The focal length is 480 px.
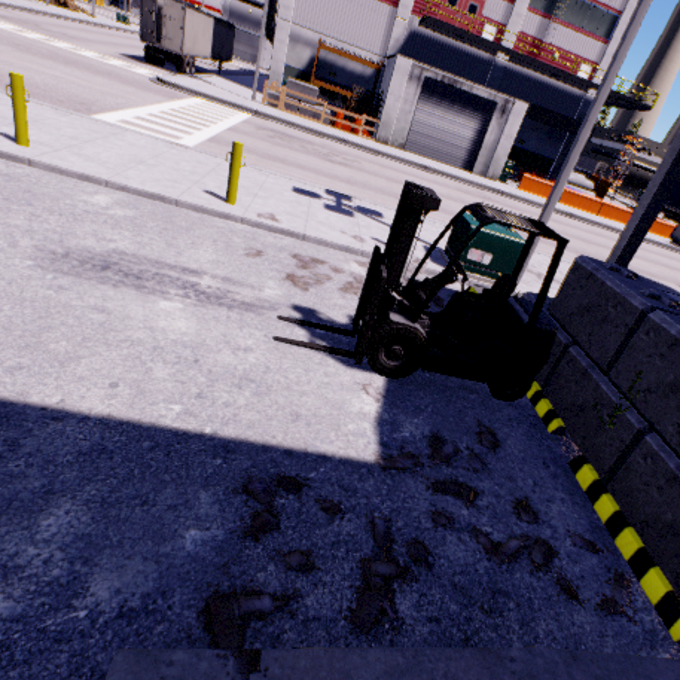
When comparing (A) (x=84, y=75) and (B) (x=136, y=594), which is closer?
(B) (x=136, y=594)

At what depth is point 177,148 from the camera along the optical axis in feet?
46.0

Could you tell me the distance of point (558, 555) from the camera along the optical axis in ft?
13.2

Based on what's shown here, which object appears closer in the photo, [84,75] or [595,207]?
[84,75]

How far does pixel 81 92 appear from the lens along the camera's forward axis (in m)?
18.7

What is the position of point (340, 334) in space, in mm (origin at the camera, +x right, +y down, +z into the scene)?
(23, -44, 6773)

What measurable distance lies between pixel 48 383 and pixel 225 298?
2828 mm

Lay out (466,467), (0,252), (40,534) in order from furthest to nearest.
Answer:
(0,252), (466,467), (40,534)

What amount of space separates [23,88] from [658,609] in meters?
12.5

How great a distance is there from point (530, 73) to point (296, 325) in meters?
40.6

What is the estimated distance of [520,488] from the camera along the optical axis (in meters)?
4.75

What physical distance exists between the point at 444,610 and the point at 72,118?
48.4 ft

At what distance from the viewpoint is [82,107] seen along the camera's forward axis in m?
16.5

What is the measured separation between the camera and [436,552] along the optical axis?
3.74m

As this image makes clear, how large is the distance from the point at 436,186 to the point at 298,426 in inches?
879

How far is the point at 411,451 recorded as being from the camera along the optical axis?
4876mm

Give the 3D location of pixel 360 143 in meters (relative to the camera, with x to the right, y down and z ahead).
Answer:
(1.35, -11.14, 29.10)

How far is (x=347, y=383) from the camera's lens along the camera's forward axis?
18.9 feet

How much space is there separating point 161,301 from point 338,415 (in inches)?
114

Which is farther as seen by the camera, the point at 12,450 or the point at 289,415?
the point at 289,415

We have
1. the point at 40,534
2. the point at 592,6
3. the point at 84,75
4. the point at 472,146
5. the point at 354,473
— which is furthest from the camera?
the point at 592,6

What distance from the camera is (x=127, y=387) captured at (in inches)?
186

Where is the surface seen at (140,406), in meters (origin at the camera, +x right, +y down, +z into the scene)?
(-1.81, 0.65, 4.51)
